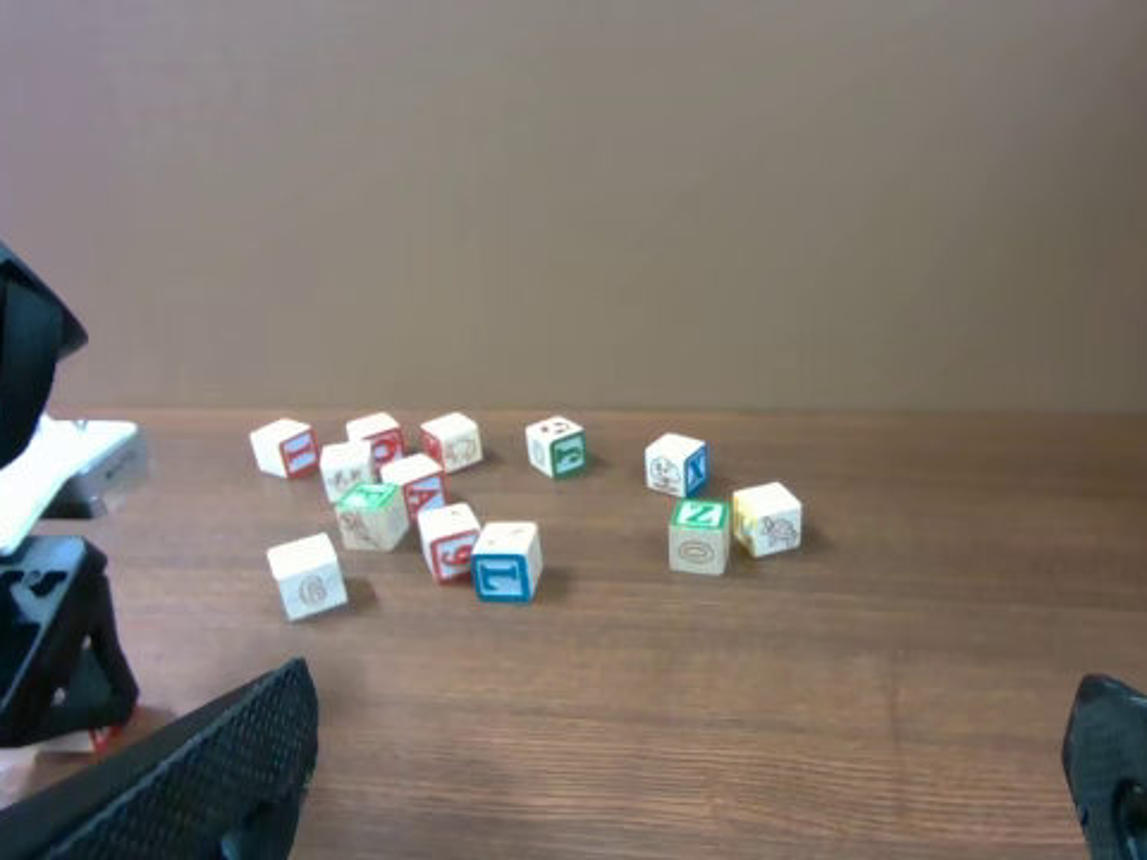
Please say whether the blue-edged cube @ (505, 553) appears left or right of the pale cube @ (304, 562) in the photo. Right.
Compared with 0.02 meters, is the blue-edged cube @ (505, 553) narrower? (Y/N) N.
